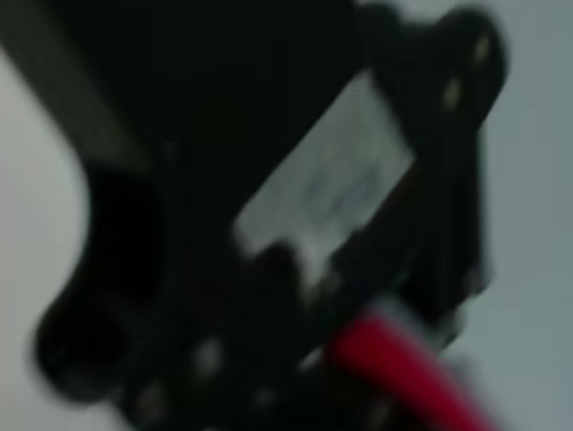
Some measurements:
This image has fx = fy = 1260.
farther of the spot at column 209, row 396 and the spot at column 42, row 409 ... the spot at column 42, row 409
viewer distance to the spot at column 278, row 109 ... 0.194m
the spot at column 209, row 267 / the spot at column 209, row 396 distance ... 0.024m
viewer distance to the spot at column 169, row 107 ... 0.185m
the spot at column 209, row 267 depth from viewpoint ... 0.200m
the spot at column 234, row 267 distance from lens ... 0.202m
